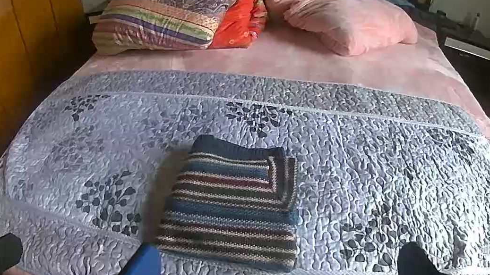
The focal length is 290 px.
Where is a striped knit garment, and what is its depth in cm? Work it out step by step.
Position in the image: (229, 205)
Opposite edges: (172, 190), (296, 212)
Apparent size = sqrt((296 - 172)^2 + (212 - 190)^2) = 126 px
Real size: about 28.0 cm
Depth = focal length * real size / apparent size = 290 * 28.0 / 126 = 64.4 cm
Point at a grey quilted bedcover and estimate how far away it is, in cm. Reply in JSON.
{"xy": [395, 169], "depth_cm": 71.8}
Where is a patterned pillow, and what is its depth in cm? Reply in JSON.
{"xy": [179, 11], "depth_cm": 88.7}
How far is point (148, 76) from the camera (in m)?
0.92
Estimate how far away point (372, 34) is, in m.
1.00
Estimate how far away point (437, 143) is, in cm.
78.8
